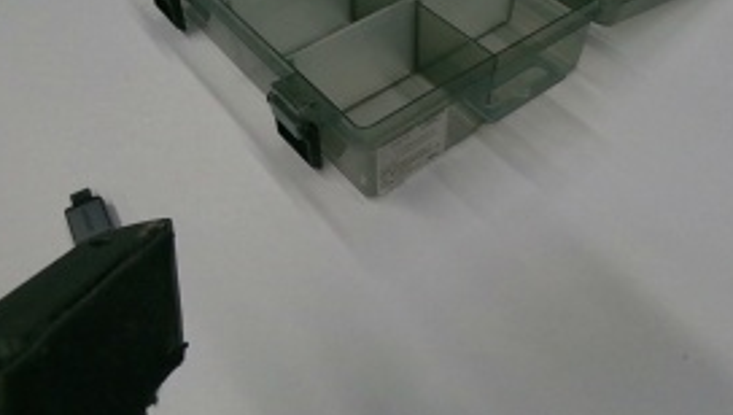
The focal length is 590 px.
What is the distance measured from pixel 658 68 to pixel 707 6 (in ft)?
0.204

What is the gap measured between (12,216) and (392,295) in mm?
154

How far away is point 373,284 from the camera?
210 mm

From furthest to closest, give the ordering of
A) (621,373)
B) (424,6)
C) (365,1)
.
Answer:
1. (365,1)
2. (424,6)
3. (621,373)

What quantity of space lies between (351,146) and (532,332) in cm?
9.0

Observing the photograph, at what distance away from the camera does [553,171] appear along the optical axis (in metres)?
0.236

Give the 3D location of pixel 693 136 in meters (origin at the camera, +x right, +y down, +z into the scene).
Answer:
(0.141, -0.031, 0.242)

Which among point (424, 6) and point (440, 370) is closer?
point (440, 370)

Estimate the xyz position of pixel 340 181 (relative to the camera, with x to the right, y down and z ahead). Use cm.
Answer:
(-1.0, -1.0, 23.9)

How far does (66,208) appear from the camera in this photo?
231 millimetres

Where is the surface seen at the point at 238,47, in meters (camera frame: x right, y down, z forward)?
(-0.055, -0.070, 0.256)

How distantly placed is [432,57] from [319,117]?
68mm

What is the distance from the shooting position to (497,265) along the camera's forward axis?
8.34 inches

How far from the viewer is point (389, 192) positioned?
9.23 inches

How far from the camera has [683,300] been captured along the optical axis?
19.8 centimetres

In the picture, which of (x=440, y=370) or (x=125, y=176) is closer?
(x=440, y=370)

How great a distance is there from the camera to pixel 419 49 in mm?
260

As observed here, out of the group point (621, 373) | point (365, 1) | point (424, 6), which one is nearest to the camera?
point (621, 373)

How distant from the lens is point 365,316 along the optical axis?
0.204 meters

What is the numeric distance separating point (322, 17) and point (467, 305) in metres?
0.160

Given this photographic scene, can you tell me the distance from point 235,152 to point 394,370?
4.61 inches

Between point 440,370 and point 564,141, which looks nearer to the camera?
point 440,370

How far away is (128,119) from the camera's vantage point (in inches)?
10.55
